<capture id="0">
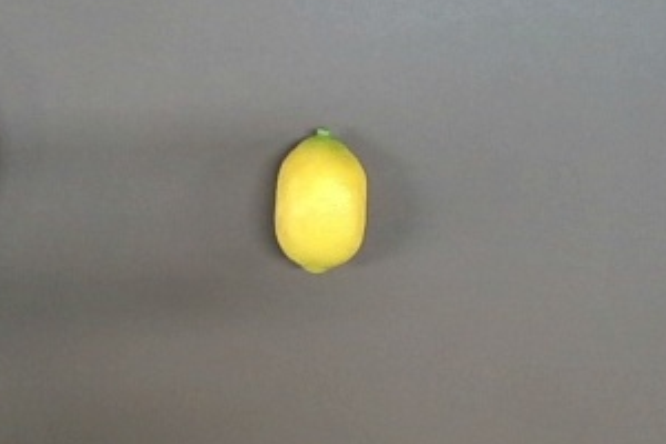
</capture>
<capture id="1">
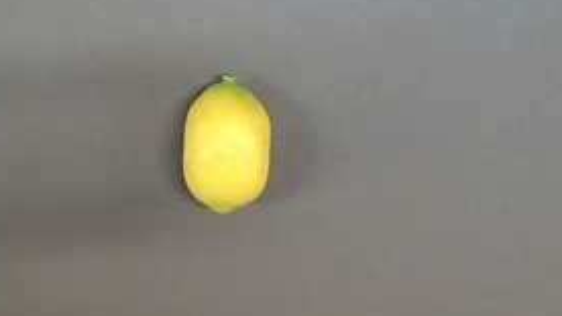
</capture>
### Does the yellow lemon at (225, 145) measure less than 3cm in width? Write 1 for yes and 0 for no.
0

